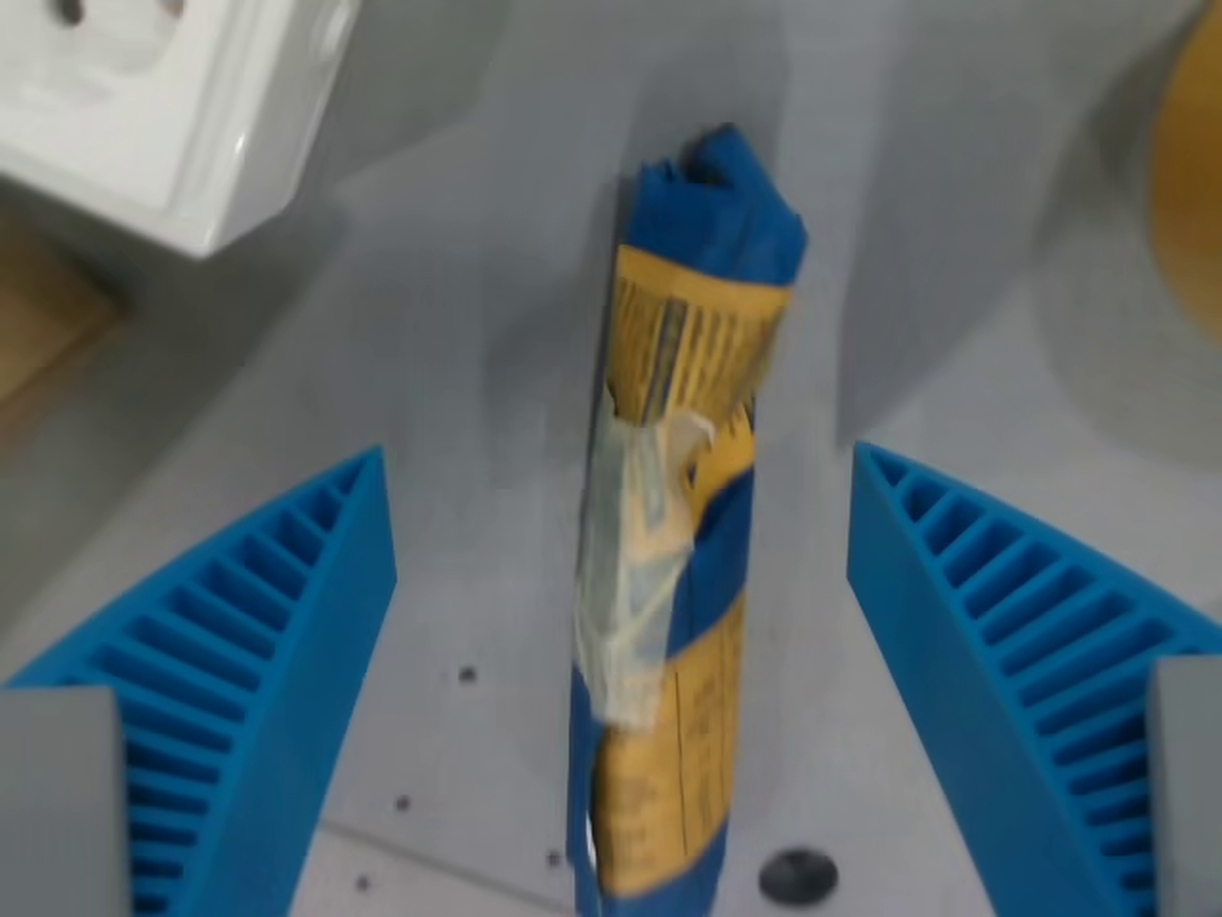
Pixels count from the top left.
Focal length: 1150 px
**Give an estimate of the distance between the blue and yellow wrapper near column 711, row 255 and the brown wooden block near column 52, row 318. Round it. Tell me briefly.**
approx 4 inches

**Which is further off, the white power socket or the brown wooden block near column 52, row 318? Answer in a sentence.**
My answer is the brown wooden block.

